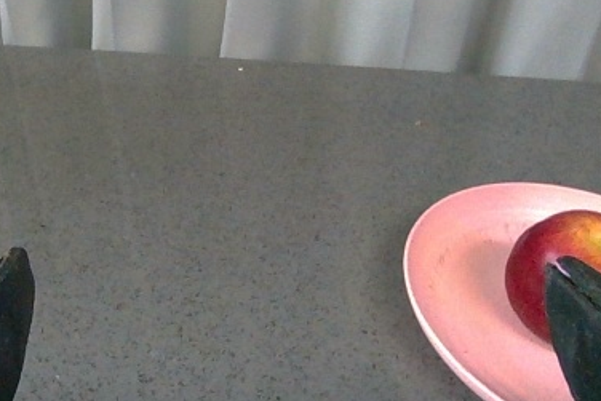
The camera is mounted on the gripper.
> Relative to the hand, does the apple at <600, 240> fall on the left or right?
right
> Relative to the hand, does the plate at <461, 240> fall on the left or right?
right
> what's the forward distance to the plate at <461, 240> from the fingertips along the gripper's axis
~286 mm
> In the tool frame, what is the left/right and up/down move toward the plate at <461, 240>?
right by 163 mm; down by 223 mm
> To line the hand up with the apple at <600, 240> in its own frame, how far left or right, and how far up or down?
right by 207 mm; down by 161 mm
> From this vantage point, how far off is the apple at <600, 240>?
~363 mm
